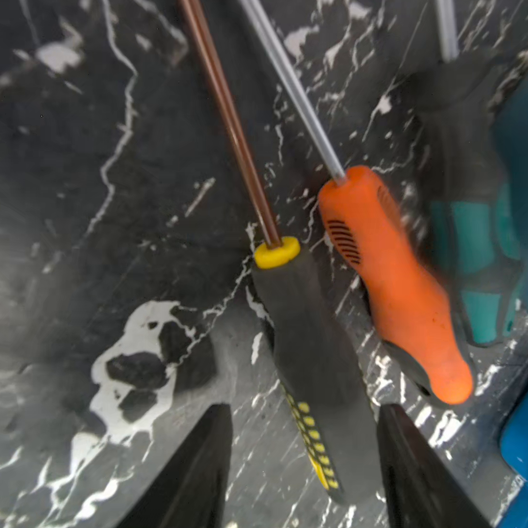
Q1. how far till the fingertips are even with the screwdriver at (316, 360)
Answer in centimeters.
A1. 1.1 cm.

